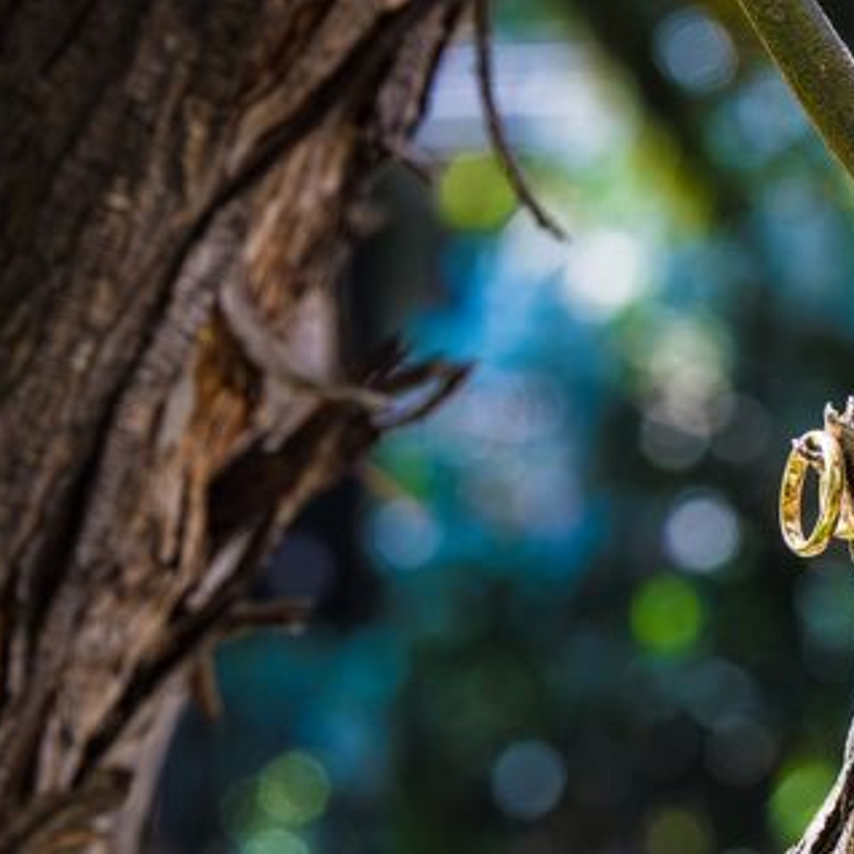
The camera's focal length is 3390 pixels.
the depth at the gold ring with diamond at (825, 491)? Around 53.3 centimeters
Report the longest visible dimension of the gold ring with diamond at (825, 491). Around 2.0 centimeters
